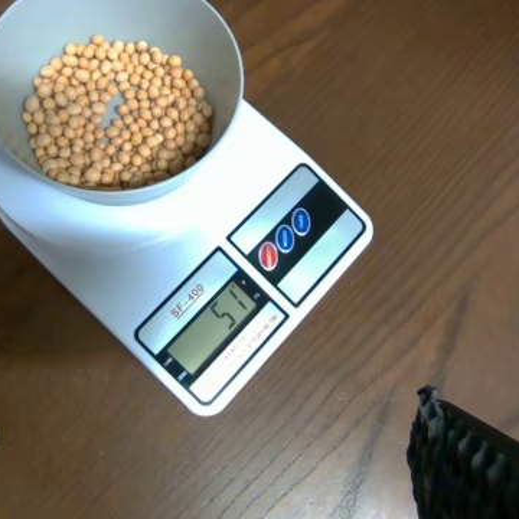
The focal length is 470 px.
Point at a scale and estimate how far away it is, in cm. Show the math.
Pixel: (202, 265)
Edge pixels: (51, 272), (241, 82)
Apparent size = sqrt((241 - 51)^2 + (272 - 82)^2) = 269 px
Physical size ≈ 13.6 cm
Distance from the camera = focal length * physical size / apparent size = 470 * 13.6 / 269 = 23.8 cm
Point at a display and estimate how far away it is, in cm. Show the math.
Pixel: (221, 319)
Edge pixels: (179, 361), (246, 294)
Apparent size = sqrt((246 - 179)^2 + (361 - 294)^2) = 95 px
Physical size ≈ 5.1 cm
Distance from the camera = focal length * physical size / apparent size = 470 * 5.1 / 95 = 25.2 cm
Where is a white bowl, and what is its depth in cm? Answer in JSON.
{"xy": [182, 28], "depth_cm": 24.2}
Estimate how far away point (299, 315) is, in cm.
26.2
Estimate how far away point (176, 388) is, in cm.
24.3
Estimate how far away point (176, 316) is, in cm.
25.0
